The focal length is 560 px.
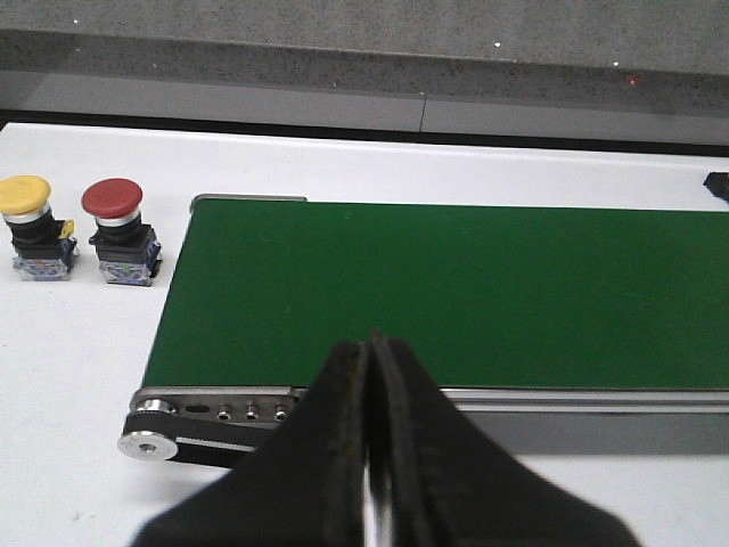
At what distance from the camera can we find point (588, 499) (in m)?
0.321

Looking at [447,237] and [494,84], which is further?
[494,84]

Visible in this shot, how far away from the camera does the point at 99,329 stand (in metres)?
0.390

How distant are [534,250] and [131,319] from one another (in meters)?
0.285

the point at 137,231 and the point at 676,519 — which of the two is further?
the point at 137,231

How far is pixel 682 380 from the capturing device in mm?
308

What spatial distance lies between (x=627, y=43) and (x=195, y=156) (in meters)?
0.436

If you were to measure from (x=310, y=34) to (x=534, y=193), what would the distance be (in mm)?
259

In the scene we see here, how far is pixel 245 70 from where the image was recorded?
0.526m

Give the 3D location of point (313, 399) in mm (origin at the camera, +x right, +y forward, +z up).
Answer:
(-8, 91, -25)

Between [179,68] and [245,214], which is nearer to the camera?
[245,214]

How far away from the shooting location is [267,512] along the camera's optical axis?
0.197 ft

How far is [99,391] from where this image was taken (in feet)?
1.167

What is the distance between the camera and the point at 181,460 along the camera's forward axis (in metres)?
0.286

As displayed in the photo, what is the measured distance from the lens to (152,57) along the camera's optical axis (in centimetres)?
51.9

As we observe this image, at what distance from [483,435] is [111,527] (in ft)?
0.959

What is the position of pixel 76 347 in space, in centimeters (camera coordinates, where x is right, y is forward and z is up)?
(-19.4, 37.9, -6.6)
